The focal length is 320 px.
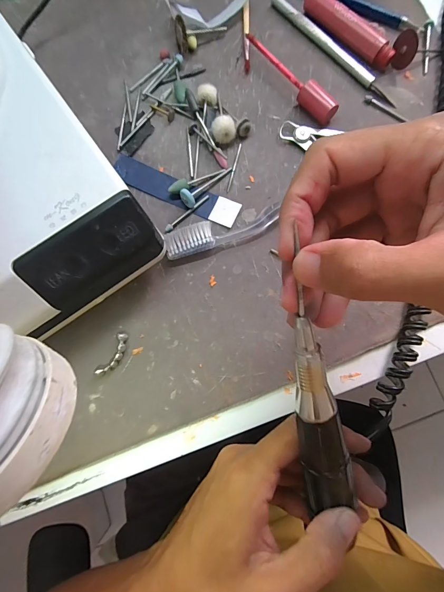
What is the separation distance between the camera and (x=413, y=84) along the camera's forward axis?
0.858 ft

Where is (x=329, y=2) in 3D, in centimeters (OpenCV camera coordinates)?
(8.7, -23.7, 25.6)

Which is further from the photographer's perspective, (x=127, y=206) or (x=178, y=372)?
(x=178, y=372)

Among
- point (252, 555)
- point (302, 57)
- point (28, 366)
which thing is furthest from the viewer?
point (302, 57)

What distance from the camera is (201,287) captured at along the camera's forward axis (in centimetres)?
23.1

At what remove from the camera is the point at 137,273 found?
20.9 cm

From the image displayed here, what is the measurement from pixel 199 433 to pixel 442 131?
206 millimetres

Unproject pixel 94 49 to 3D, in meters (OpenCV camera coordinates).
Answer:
(-0.108, -0.209, 0.270)

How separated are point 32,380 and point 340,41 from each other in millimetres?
329

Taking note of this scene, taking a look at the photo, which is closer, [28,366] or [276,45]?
[28,366]

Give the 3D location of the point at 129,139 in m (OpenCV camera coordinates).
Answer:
(-0.073, -0.124, 0.251)

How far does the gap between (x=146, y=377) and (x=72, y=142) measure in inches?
5.97

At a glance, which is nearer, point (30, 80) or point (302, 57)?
point (30, 80)

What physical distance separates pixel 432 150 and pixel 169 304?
0.566ft

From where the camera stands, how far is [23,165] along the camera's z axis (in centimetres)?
17.4

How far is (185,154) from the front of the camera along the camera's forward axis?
250 millimetres

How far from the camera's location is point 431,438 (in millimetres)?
972

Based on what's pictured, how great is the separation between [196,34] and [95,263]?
22.3 centimetres

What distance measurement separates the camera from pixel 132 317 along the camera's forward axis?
228 millimetres

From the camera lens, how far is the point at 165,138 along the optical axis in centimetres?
25.3

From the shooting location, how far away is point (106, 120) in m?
0.26

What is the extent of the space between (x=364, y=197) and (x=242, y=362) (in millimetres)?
132

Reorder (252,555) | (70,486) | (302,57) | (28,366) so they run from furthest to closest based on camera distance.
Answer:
(302,57)
(70,486)
(252,555)
(28,366)
